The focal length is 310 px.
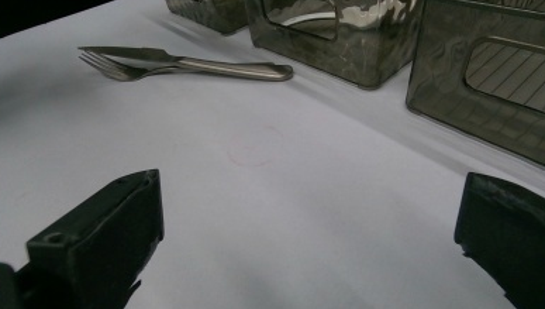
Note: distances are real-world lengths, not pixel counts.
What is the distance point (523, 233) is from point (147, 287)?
0.499 ft

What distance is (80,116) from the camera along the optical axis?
27.2 cm

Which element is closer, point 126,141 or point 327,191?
point 327,191

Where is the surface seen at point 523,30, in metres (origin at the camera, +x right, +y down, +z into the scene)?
(0.115, -0.057, 0.137)

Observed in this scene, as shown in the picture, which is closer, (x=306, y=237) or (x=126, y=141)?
(x=306, y=237)

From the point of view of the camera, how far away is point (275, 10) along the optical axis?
26.9cm

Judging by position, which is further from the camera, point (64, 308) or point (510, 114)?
point (510, 114)

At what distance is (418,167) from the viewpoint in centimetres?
17.6

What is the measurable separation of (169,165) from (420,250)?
160 mm

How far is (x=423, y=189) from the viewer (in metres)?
0.17

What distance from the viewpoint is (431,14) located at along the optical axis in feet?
0.54

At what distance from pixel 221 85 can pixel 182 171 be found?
10.0cm

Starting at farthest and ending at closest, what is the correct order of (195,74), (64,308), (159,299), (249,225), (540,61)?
(195,74), (540,61), (249,225), (159,299), (64,308)

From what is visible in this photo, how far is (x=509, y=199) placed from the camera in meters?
0.07

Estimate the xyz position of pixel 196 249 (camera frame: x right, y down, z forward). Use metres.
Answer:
(-0.040, 0.050, 0.161)

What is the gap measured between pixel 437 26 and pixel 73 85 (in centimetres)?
32.9

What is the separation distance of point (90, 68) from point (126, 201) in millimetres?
332

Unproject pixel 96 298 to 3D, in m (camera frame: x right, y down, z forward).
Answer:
(-0.035, 0.029, 0.061)

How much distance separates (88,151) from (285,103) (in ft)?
0.51

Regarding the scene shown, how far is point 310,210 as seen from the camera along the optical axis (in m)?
0.17

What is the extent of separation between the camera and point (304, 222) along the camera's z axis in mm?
162

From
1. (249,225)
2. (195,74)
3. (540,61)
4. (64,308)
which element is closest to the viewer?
(64,308)

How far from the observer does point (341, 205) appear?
166mm
